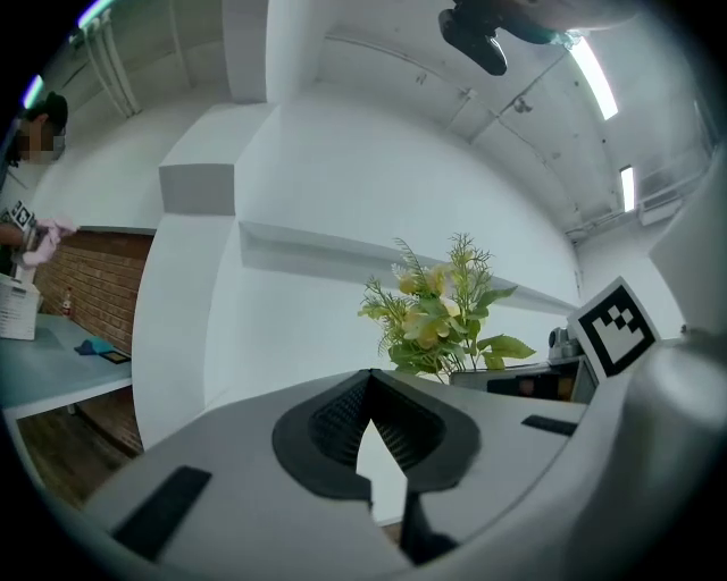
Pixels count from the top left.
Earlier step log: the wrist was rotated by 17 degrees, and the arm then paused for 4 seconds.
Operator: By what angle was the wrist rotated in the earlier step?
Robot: 17 degrees
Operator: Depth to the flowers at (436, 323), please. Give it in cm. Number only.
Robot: 18
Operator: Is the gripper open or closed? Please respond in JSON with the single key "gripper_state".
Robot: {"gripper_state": "open"}
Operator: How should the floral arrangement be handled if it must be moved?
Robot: Gently, without crushing petals or leaves.
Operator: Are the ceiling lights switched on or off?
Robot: The ceiling lights are switched on.
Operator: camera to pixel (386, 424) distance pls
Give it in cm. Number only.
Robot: 8
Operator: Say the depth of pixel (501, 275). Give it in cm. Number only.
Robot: 111
